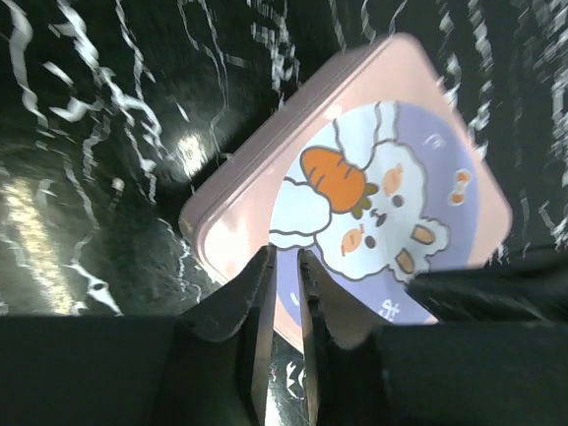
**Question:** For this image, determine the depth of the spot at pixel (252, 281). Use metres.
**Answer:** It's roughly 0.107 m from the lens.

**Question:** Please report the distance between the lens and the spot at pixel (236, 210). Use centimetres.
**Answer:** Roughly 20.3 cm.

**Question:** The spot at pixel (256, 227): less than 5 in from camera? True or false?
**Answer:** False.

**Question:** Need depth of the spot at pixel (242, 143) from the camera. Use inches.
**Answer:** The camera is 10.2 in from the spot at pixel (242, 143).

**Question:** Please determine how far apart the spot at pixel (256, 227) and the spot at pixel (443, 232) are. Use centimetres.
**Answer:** That's roughly 13.6 cm.

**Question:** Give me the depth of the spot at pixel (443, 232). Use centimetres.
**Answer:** 26.2 cm, roughly.

